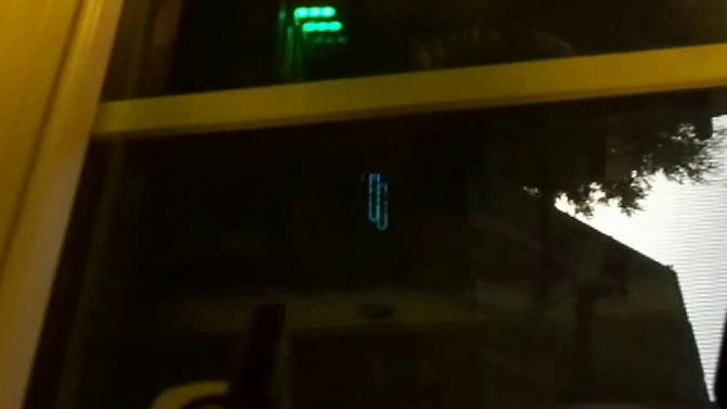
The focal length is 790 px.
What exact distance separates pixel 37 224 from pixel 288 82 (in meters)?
0.106

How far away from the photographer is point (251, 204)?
0.278m

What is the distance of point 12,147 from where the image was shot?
0.864ft

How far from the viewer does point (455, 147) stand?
0.904ft

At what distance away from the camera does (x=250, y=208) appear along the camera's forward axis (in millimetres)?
278

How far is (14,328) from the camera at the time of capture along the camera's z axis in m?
0.231

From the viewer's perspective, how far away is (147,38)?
1.070 feet

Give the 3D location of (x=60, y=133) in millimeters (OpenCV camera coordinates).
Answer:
(-104, -24, 272)

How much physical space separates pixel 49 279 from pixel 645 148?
7.80 inches

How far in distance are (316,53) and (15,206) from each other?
0.414ft

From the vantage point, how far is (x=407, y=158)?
27.6cm

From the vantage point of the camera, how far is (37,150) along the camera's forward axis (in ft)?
0.871

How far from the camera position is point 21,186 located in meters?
0.256

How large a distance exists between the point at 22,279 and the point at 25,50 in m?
0.095

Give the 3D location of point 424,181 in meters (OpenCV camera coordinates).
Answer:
(0.021, -0.008, 0.271)

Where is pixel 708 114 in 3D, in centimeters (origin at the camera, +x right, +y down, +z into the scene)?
(11.5, -3.0, 26.9)

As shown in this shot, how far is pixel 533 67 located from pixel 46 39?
178 millimetres

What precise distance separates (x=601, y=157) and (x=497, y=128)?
1.42 inches
